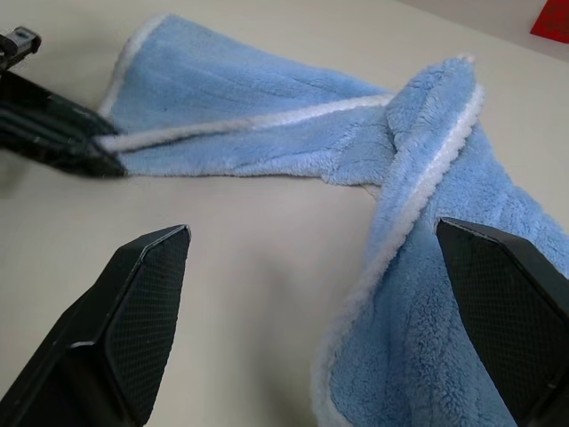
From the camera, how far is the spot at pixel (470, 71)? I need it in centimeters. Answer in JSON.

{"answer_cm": 17.3}

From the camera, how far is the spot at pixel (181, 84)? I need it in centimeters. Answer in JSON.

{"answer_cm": 23.9}

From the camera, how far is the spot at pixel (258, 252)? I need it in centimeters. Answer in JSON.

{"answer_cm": 16.8}

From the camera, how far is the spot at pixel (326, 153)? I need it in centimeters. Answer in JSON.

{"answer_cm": 20.2}

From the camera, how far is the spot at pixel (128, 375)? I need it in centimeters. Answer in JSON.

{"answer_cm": 6.2}

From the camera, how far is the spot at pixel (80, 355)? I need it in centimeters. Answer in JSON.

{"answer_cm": 5.4}

